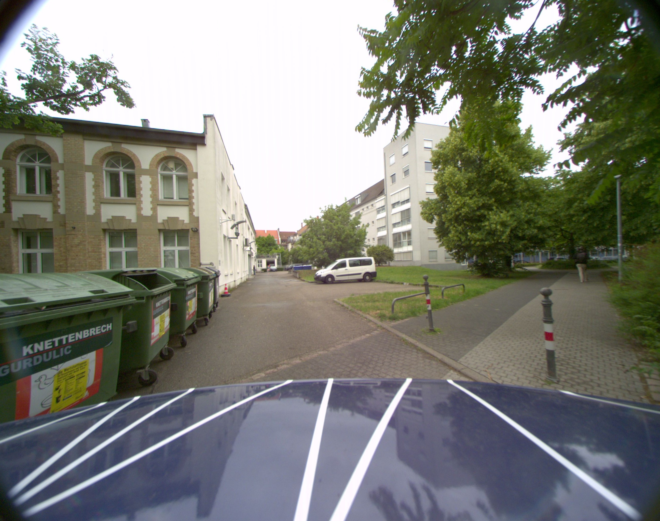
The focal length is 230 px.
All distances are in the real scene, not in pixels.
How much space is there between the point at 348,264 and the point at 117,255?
519 inches

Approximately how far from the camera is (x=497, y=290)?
1059cm

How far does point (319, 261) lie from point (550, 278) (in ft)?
64.4

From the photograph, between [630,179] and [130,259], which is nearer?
[630,179]

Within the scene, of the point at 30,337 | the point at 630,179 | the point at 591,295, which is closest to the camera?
the point at 30,337

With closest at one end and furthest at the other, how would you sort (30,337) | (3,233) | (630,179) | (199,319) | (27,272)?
1. (30,337)
2. (630,179)
3. (199,319)
4. (3,233)
5. (27,272)

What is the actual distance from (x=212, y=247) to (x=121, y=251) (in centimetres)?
390

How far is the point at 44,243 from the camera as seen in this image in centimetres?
1014

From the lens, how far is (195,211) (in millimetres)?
11054

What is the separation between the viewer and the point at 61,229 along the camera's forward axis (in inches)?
382

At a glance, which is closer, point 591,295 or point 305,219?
point 591,295

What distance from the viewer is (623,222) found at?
1311cm

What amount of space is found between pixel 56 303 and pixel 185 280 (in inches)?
126

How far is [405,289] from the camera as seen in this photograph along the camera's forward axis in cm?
1195

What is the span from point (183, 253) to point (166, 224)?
161cm

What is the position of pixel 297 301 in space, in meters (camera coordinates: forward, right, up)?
(9.51, -1.37, -1.59)

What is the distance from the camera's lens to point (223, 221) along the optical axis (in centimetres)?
1196

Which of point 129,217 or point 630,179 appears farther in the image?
point 129,217

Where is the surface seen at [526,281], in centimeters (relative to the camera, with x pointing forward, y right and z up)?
(1386, 1169, -111)

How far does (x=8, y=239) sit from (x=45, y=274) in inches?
68.3

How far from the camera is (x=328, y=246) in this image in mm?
24981

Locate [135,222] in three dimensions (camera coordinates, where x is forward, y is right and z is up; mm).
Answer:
(10425, -8832, 1827)

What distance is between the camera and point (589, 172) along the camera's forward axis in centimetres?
247
